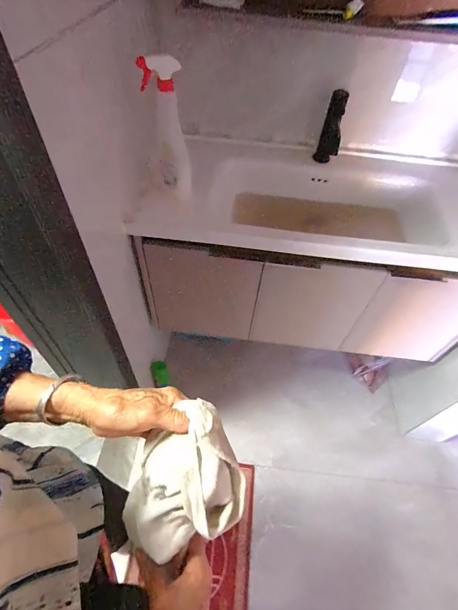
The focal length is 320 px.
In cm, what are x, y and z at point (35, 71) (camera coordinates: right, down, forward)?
(-35.1, -42.3, 58.5)

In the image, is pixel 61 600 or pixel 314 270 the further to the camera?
pixel 314 270

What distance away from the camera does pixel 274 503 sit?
3.960 ft

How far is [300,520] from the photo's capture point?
122.0 cm

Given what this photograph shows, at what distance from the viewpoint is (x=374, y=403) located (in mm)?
1438

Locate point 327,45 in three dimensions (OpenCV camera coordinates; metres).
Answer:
(0.248, -0.652, 0.814)

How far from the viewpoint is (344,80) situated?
0.87m

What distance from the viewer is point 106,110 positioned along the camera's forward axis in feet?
2.29

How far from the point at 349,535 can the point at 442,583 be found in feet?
1.08

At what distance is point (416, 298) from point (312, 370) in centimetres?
71.0

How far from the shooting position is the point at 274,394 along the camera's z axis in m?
1.45

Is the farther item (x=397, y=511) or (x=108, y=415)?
(x=397, y=511)

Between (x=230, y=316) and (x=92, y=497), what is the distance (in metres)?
0.67

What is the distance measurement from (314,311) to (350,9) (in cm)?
73.6

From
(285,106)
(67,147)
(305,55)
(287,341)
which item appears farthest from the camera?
(287,341)

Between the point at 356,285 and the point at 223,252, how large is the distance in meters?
0.37

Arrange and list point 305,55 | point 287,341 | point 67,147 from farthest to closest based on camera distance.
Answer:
1. point 287,341
2. point 305,55
3. point 67,147

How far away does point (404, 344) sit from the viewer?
1069mm

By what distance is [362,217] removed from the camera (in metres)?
0.97

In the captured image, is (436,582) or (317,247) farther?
(436,582)

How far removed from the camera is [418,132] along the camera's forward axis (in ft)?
3.22

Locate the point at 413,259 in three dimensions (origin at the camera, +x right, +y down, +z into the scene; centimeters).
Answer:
(43.9, -10.8, 77.0)

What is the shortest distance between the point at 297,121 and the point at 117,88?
1.783 feet
